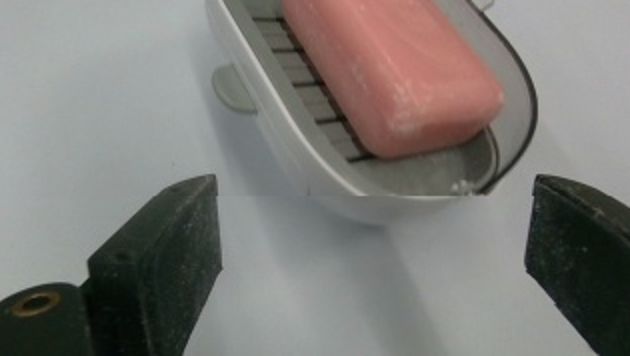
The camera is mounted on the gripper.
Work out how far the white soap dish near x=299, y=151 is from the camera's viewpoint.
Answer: Around 12.4 centimetres.
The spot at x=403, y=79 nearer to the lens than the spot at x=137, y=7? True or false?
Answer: true
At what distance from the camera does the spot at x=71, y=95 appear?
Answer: It's about 20.4 centimetres away.
